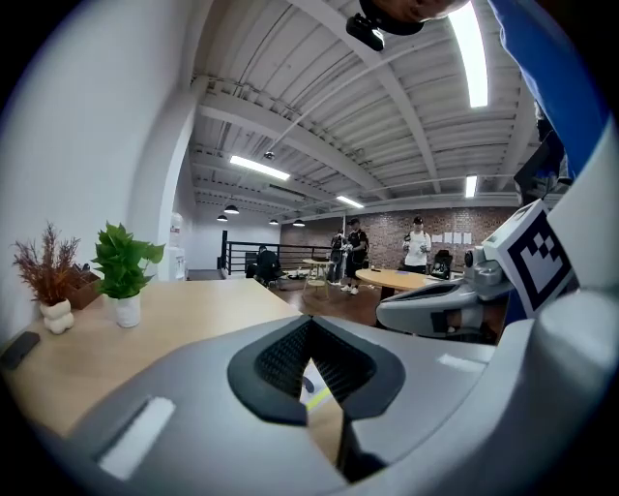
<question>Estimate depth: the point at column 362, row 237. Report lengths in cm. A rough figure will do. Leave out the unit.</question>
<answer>280</answer>
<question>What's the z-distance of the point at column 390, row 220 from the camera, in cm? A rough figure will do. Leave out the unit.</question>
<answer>450</answer>
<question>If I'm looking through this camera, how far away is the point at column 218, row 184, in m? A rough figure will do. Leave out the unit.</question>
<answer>4.17</answer>
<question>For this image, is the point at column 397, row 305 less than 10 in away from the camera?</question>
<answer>yes</answer>
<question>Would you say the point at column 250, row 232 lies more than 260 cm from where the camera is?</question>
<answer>yes</answer>
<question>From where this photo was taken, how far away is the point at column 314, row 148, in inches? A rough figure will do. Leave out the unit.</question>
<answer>88</answer>
